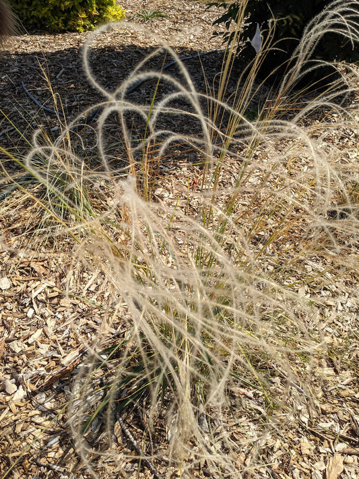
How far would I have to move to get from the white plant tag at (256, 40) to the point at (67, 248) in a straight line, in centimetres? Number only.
99.5

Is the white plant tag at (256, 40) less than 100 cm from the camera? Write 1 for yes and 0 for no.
0

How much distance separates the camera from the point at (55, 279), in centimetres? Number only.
190.3

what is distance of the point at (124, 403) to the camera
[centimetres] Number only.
149.4

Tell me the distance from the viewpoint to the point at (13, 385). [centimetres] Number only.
160.0

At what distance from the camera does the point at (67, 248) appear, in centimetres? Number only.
198.7

